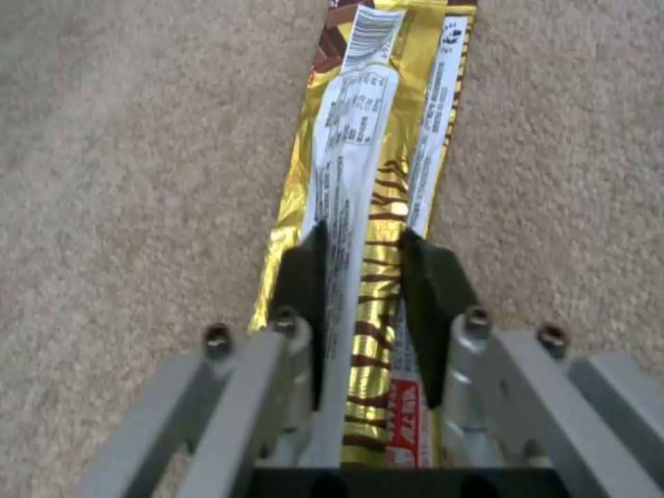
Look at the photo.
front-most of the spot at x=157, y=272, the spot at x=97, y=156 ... spot at x=157, y=272
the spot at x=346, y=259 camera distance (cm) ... 12.1
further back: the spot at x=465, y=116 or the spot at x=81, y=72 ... spot at x=81, y=72
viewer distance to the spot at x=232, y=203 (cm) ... 15.6
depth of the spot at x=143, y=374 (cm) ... 13.6
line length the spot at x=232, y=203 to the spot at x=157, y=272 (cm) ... 4.0
